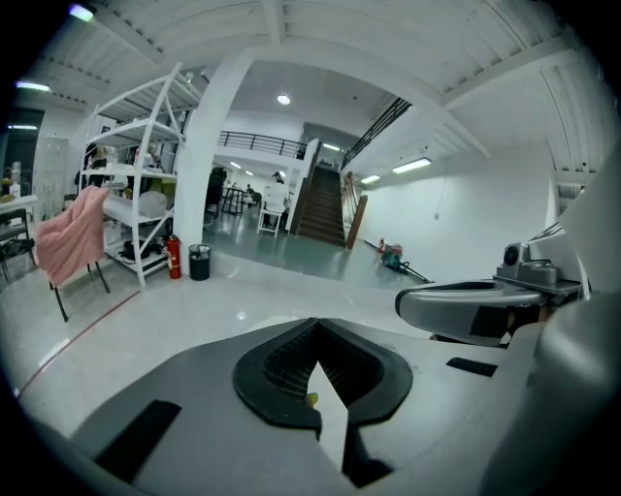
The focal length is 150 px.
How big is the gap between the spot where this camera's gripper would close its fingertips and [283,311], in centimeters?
133.5

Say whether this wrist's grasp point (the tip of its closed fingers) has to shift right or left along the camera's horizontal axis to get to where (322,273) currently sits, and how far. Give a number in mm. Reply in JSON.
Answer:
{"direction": "right", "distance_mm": 97}

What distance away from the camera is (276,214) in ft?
8.556

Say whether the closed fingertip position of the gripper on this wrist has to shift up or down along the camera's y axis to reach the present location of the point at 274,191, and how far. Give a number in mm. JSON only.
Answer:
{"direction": "up", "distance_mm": 1050}

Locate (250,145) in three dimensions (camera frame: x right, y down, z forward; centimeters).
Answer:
(-295.4, -479.9, 582.0)

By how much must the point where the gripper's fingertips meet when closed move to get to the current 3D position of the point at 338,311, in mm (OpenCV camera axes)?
(256, 639, 1383)

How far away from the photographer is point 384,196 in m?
4.353

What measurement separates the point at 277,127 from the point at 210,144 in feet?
21.679

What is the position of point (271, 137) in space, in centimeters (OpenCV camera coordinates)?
(-197.0, -514.9, 577.1)

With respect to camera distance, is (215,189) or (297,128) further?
(297,128)

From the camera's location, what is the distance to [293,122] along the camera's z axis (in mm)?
5685

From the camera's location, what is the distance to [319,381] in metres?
0.603

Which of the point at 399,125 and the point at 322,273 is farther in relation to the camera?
the point at 399,125

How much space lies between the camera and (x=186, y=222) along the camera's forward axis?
1176mm

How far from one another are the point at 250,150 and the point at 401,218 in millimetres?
6901

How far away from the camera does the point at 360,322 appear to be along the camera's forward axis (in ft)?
4.570

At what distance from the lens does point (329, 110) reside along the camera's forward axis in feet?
16.262

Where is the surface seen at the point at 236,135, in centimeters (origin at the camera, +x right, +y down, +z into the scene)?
(-374.9, -546.3, 562.8)

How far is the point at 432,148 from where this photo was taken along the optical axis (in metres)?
2.027

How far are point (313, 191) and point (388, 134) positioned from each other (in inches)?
109.37

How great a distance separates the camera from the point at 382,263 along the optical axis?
2923mm

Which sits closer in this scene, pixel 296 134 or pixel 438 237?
pixel 438 237

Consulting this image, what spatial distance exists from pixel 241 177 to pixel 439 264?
350.90 inches

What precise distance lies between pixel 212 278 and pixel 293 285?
2.959 ft

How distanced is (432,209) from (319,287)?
2.759 m

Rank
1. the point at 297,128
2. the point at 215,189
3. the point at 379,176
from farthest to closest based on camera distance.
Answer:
the point at 297,128 → the point at 379,176 → the point at 215,189

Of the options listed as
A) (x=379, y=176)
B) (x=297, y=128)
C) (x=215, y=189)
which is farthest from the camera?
(x=297, y=128)
